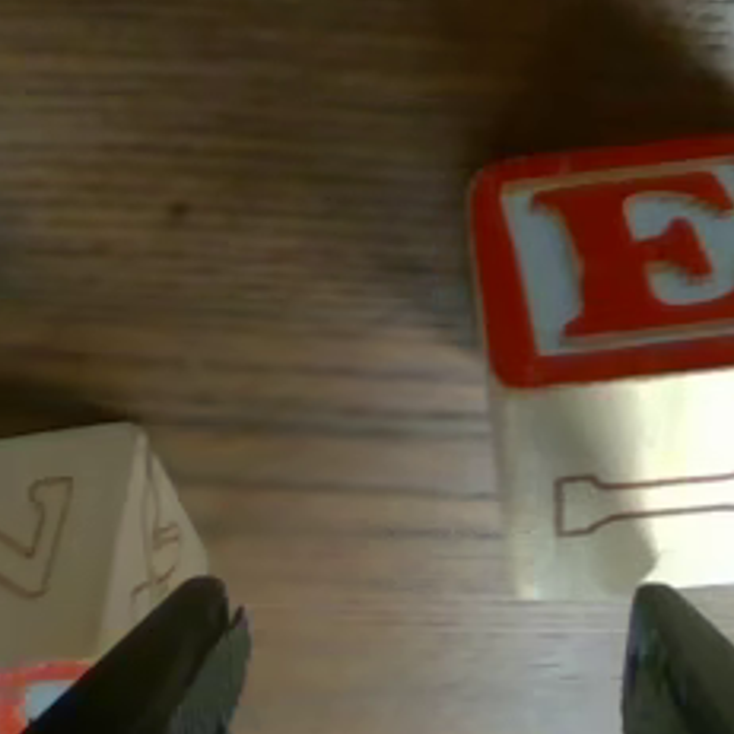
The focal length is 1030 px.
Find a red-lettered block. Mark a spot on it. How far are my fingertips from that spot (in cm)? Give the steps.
Where the fingertips would meet: at (420, 635), depth ≈ 9.5 cm
Red-lettered block: at (675, 319), depth ≈ 8.6 cm
Ahead = object depth − fingertip depth = 8.6 − 9.5 = -0.9 cm
Right of the fingertips ≈ 2.1 cm
Down from the fingertips ≈ -3.0 cm
Straight-line distance = √(ahead² + right² + down²) = √((-0.9)² + 2.1² + (-3.0)²) = 3.8 cm
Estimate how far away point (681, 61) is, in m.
0.095
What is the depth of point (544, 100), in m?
0.097
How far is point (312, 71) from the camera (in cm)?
9.3
